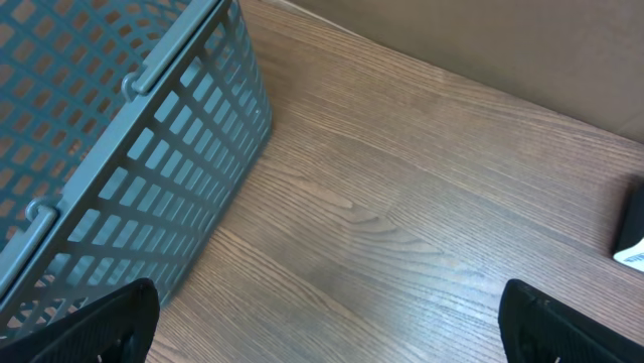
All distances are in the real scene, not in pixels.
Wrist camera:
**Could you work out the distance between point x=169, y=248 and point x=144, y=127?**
17.3 cm

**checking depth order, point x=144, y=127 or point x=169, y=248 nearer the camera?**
point x=144, y=127

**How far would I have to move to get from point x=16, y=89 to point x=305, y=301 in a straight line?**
43.9 cm

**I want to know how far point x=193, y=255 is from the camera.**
43.4 cm

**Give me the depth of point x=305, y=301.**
42.9 cm

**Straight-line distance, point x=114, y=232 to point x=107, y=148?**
8.5 cm

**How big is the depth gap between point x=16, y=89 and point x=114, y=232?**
12.0 cm

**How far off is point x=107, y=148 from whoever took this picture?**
22.0 cm

